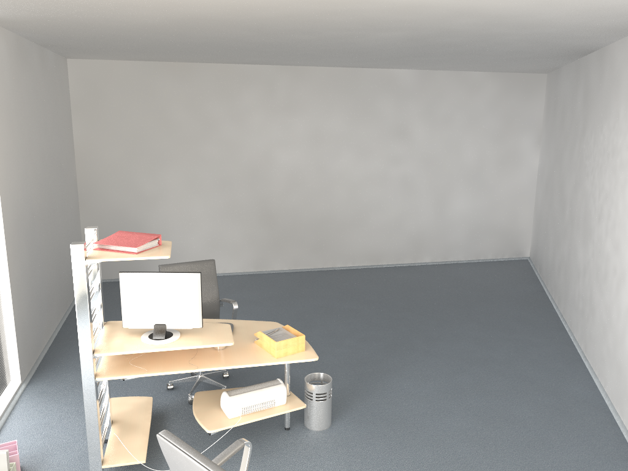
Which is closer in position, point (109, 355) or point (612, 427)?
point (109, 355)

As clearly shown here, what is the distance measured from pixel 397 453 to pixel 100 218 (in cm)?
539

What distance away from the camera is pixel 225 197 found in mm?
7792

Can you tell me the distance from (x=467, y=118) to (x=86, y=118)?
550 centimetres

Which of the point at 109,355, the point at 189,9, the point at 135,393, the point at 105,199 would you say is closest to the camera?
the point at 109,355

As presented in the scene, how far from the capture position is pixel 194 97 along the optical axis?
292 inches

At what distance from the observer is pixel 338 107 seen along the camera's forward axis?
25.9 feet

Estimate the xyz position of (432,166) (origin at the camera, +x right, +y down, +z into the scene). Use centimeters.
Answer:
(184, -107, 842)

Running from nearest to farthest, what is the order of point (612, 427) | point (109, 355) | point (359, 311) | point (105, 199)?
point (109, 355), point (612, 427), point (359, 311), point (105, 199)

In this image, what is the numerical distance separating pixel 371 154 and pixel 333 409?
466 centimetres

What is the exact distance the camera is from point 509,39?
4.91m

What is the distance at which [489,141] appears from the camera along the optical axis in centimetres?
854

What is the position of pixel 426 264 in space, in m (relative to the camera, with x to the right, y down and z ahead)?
(1.80, 0.46, 8.71)

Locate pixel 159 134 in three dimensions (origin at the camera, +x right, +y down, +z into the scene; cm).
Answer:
(-210, -138, 741)

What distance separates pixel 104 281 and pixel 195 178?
1.93 m

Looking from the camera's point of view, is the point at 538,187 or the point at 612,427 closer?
the point at 612,427

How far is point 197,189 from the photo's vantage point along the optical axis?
768 centimetres

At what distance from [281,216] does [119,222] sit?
226 cm

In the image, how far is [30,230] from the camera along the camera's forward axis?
5.08m

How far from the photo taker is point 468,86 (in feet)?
27.1

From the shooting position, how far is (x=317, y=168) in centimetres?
801

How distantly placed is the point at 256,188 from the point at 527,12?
4849mm

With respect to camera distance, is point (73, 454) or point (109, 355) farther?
point (73, 454)
